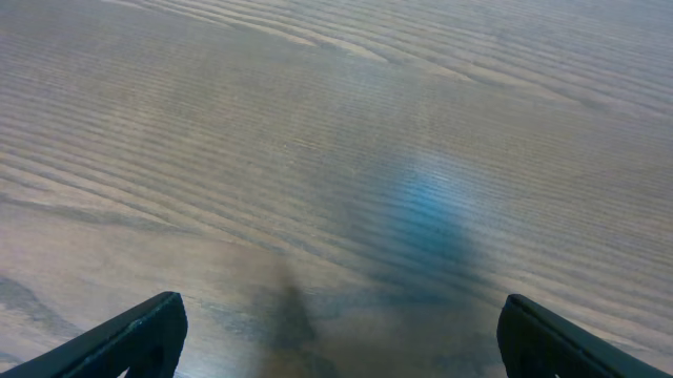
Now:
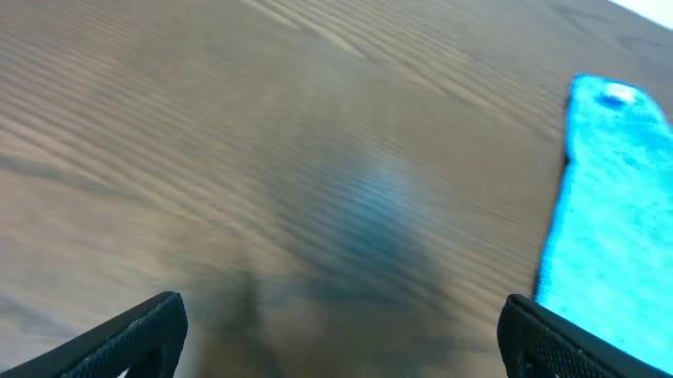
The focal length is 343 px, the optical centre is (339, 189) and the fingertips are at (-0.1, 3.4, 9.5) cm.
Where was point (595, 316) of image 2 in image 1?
out of view
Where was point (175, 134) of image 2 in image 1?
[217, 167]
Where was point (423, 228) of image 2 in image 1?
[470, 222]
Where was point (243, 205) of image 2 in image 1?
[286, 224]
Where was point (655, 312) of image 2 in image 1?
out of view
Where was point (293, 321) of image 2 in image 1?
[349, 332]
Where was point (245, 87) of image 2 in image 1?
[274, 111]
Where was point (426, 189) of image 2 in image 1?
[467, 181]
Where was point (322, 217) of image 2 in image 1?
[364, 226]
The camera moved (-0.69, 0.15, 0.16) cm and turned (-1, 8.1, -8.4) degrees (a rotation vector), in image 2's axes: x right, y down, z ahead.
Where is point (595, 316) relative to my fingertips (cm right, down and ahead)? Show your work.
Same point in image 1: out of view, so can't triangulate
Depth ≈ 21.9 cm
Right of the camera ≈ 16.6 cm
Down from the camera ≈ 8.2 cm
Offset = (right, down, depth) - fingertips = (16.6, 8.2, 21.9) - (-0.1, 3.4, 9.5) = (16.7, 4.8, 12.4) cm
Between the fingers? no
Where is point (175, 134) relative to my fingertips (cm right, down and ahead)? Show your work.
Same point in image 1: (217, 167)
Lens distortion: small, but there's too little parallax to triangulate reliably
Depth ≈ 20.3 cm
Right of the camera = (x - centre x) * depth / focal length = (175 - 339) * 20.3 / 343 = -9.7 cm
Down from the camera = (y - centre y) * depth / focal length = (134 - 189) * 20.3 / 343 = -3.3 cm
Offset = (right, down, depth) - fingertips = (-9.7, -3.3, 20.3) - (-0.1, 3.4, 9.5) = (-9.6, -6.7, 10.8) cm
Between the fingers? no
